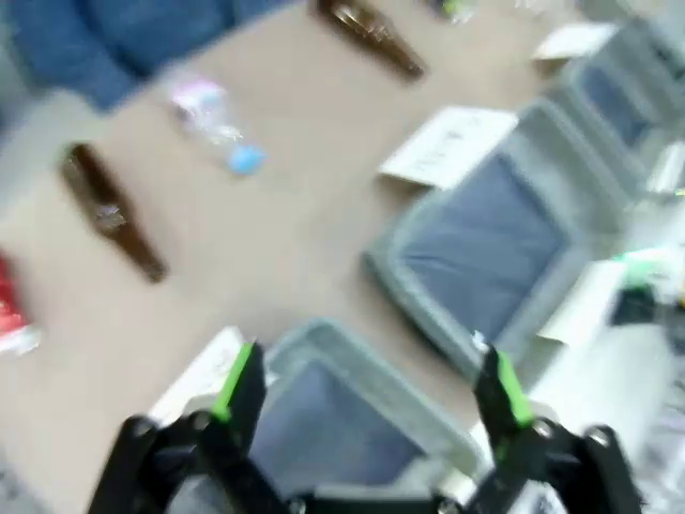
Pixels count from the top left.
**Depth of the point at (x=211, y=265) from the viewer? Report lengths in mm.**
About 349 millimetres.

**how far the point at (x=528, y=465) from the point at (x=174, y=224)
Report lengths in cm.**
About 36 centimetres.

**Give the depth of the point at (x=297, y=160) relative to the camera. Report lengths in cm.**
About 38 centimetres.

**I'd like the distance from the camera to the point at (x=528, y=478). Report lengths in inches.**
About 3 inches.

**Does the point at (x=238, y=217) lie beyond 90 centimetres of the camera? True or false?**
False.

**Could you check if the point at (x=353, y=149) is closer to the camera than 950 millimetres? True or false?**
True.

